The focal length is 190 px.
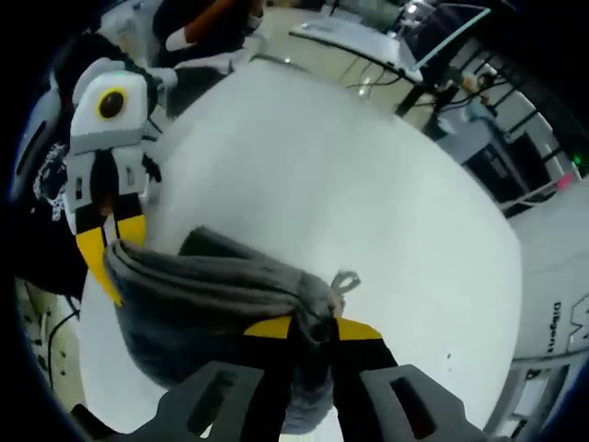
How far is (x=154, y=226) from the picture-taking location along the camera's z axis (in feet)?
0.59

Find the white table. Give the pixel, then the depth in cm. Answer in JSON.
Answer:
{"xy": [369, 185], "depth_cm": 27.7}

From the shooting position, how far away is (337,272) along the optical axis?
0.734 feet

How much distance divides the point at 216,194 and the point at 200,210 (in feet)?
0.09

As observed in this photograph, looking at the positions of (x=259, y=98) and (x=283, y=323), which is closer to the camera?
(x=283, y=323)

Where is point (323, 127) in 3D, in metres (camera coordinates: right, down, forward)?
(0.027, -0.170, 0.292)

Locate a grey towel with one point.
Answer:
(198, 299)

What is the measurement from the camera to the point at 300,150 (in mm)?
264

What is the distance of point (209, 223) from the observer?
20.2 centimetres

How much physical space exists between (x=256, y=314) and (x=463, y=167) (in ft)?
7.48

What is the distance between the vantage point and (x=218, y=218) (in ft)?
0.68

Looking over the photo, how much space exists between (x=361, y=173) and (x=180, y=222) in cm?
25.6

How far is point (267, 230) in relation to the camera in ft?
0.71

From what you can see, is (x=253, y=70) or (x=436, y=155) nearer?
(x=253, y=70)

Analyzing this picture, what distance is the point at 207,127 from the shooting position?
0.784 feet

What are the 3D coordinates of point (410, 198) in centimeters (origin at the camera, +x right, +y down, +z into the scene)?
(17.5, -5.3, 29.6)

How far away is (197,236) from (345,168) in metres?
0.22

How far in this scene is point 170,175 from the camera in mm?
204
